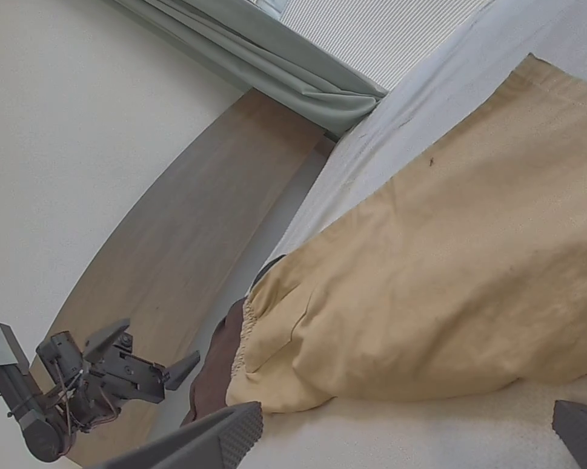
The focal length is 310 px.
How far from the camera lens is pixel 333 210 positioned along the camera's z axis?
59.7 centimetres

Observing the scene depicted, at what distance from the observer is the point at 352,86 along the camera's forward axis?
1177 millimetres

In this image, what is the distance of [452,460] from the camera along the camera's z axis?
0.098 meters

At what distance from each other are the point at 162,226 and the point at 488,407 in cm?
109.3

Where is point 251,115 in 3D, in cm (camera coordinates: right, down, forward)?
(-19.5, -49.8, 133.5)

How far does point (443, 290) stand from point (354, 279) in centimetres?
12.8

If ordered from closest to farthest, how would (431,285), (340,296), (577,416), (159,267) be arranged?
(577,416) < (431,285) < (340,296) < (159,267)

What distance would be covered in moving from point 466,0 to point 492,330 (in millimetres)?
1174

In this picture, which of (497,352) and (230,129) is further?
(230,129)

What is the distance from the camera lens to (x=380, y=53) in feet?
3.591

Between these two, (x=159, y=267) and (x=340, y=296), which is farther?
(x=159, y=267)

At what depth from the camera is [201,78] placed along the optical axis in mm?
1367

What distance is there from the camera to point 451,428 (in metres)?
0.108

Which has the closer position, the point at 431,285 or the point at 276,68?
the point at 431,285

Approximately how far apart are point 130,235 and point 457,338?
108.9cm

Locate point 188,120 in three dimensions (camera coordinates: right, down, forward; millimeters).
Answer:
(-441, -451, 1274)

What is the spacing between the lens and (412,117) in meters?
0.516

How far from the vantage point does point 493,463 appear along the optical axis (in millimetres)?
80

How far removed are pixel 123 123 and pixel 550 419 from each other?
4.677ft

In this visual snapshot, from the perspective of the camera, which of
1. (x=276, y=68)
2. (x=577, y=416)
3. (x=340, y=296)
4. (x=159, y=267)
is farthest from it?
(x=276, y=68)

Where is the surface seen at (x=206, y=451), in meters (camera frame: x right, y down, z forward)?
(-0.025, 0.053, 0.071)

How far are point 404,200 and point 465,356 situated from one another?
0.198 metres

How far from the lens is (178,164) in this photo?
1164 mm
